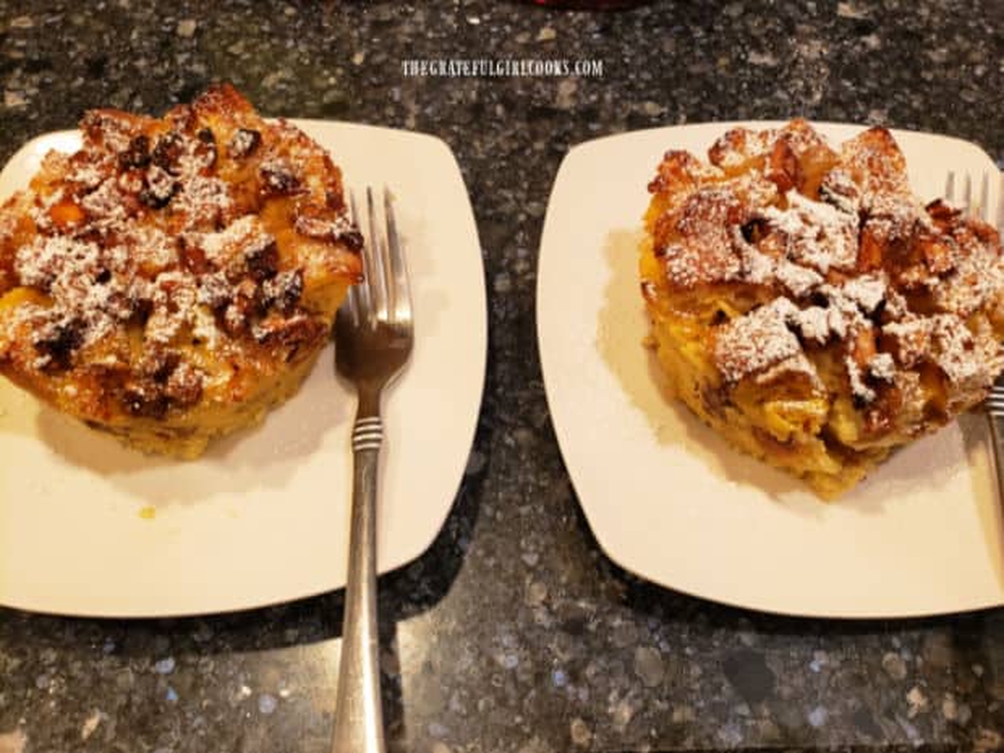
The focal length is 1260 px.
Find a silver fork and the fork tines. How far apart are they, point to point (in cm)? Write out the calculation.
Silver fork: pixel (999, 386), depth ≈ 42.4 cm
Fork tines: pixel (381, 264), depth ≈ 44.6 cm
Gap in the image plane ≈ 21.4 cm
Depth gap = 44.6 - 42.4 = 2.2 cm
Total distance = sqrt(gap in the image plane^2 + depth gap^2) = sqrt(21.4^2 + 2.2^2) = 21.5 cm
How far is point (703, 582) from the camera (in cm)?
39.6
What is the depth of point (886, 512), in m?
0.41
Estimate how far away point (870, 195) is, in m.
0.42
